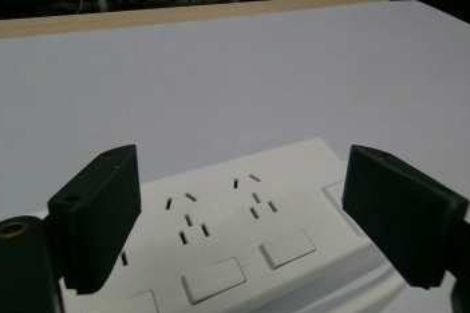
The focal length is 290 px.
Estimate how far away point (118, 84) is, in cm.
28.4
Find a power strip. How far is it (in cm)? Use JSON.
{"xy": [244, 232], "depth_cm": 16.4}
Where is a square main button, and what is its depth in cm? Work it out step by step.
Position in the image: (214, 278)
Opposite edges: (186, 291), (239, 267)
Size in pixels = sqrt((239 - 186)**2 + (291 - 267)**2) = 58 px
Actual size ~ 2.9 cm
Depth = focal length * actual size / size in pixels = 290 * 2.9 / 58 = 14.5 cm
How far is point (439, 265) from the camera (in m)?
0.07
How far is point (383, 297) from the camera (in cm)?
16.3
